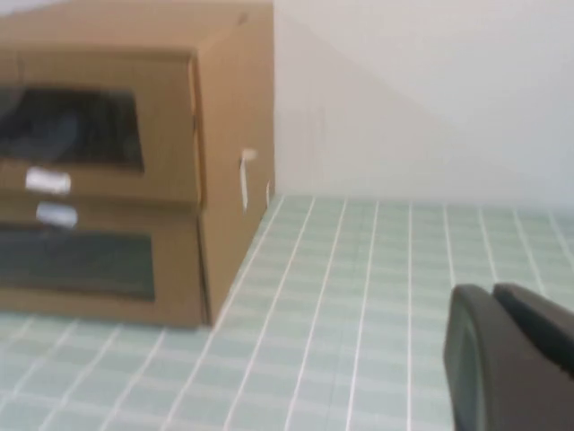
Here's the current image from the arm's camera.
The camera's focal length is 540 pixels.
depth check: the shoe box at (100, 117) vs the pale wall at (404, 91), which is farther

pale wall

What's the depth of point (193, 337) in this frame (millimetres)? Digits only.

529

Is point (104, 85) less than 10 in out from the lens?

No

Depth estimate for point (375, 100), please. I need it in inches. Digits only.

29.3

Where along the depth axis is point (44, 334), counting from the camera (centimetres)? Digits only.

53.6

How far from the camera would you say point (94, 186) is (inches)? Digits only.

18.8

